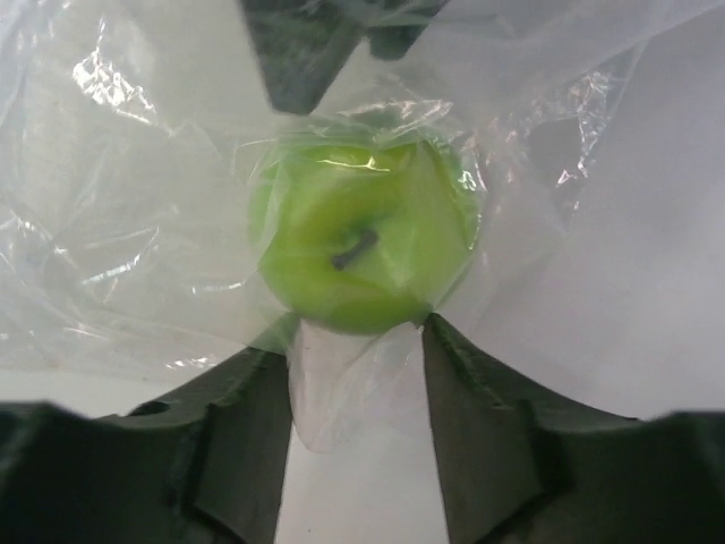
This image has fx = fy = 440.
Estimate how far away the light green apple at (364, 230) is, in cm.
13.5
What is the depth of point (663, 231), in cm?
23.2
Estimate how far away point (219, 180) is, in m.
0.18
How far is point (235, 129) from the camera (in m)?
0.18
